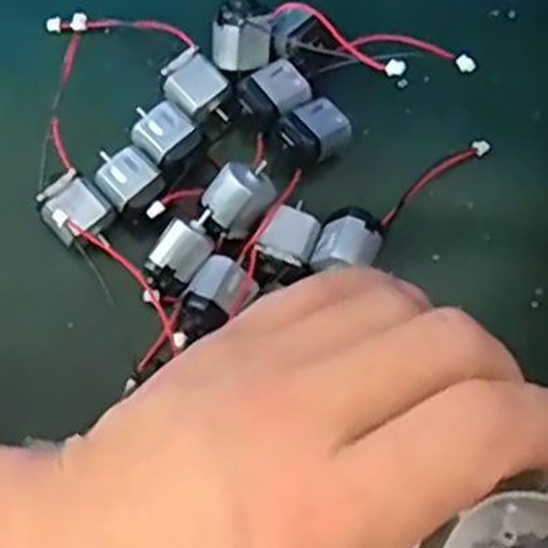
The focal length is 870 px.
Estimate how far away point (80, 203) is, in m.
0.276
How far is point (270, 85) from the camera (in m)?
0.292
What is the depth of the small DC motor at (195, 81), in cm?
30.2
